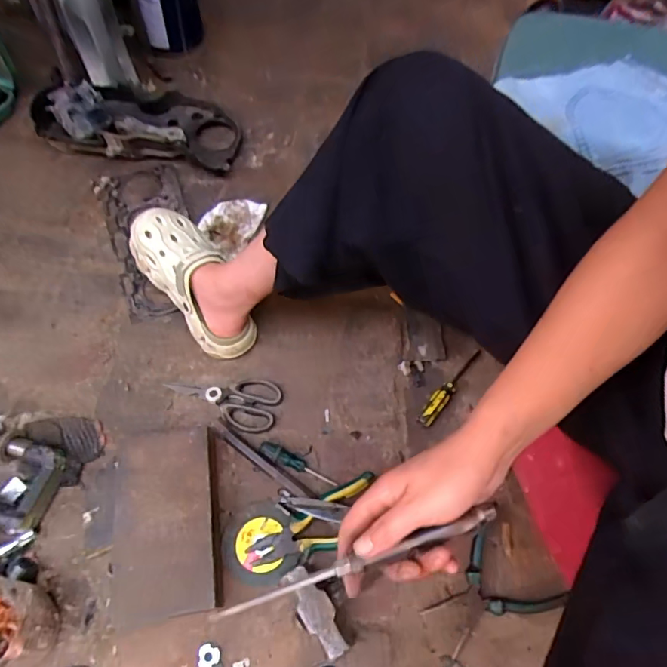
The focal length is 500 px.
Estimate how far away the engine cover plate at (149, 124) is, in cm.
97.3
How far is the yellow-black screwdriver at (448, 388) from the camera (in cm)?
75.4
